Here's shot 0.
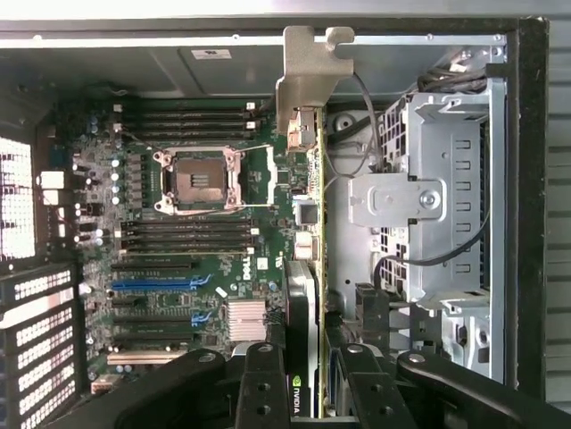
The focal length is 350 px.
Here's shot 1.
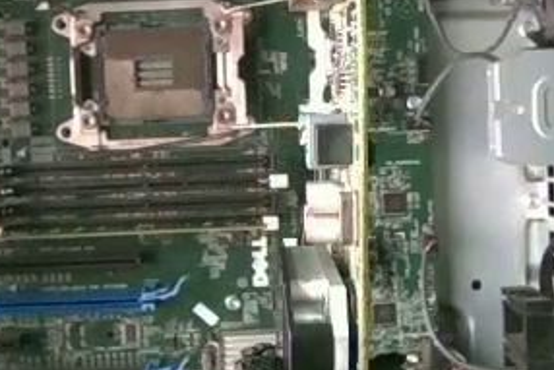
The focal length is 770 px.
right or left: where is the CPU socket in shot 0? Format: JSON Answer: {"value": "left"}
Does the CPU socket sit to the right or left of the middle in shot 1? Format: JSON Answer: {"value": "left"}
